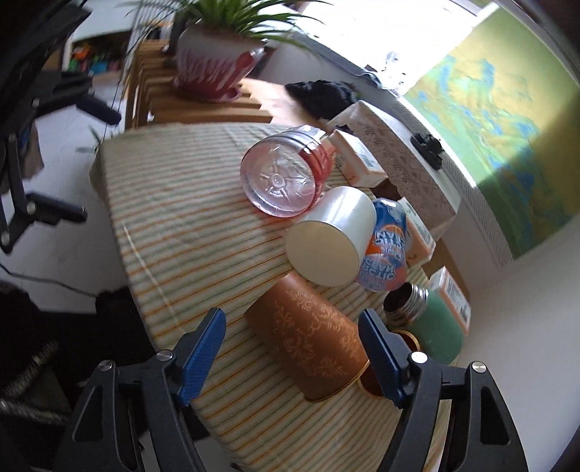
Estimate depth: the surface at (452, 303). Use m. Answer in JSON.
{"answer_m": 0.292}
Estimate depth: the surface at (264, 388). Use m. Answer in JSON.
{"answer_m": 0.157}
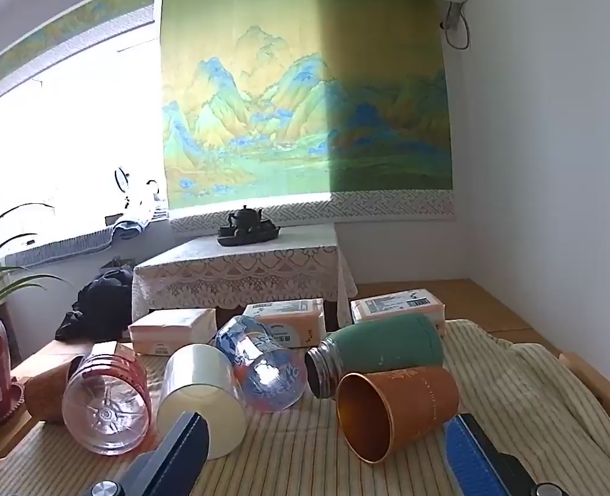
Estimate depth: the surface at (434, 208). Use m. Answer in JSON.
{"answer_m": 1.775}
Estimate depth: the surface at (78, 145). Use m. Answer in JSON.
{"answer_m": 2.423}
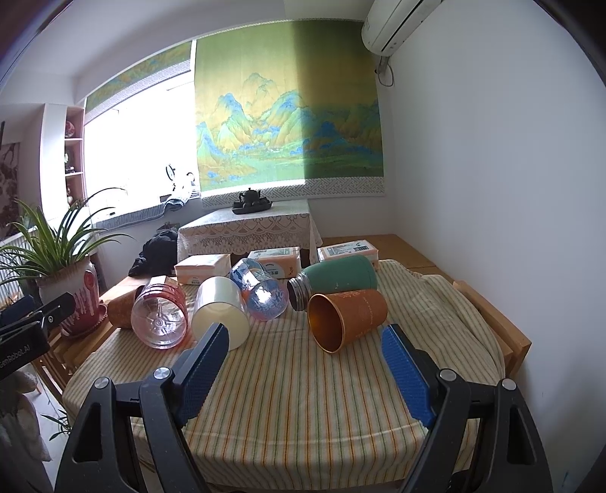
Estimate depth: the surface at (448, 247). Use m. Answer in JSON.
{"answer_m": 1.069}
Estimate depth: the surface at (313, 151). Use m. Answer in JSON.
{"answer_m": 1.618}
